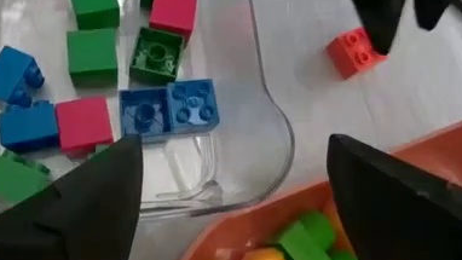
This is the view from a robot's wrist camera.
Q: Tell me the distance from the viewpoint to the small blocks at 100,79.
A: approximately 262 mm
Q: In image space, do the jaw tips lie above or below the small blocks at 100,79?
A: below
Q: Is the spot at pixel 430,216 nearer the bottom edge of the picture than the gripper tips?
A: yes
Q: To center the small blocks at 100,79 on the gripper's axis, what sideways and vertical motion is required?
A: 76 mm left, then 29 mm down
